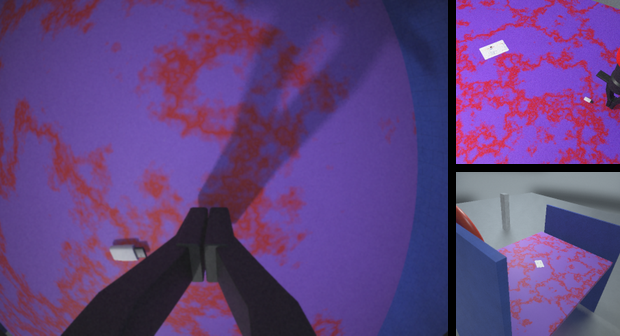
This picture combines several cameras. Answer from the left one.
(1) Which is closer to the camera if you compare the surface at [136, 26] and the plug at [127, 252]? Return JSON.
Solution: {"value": "surface at [136, 26]"}
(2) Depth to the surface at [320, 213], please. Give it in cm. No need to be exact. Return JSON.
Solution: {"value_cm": 12}
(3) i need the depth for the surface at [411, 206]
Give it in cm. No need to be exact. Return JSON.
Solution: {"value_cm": 12}
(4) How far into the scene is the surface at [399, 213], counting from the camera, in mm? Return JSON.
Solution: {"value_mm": 118}
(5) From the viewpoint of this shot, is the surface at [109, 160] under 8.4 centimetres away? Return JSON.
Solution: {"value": false}
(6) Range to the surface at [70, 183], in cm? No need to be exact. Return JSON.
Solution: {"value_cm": 11}
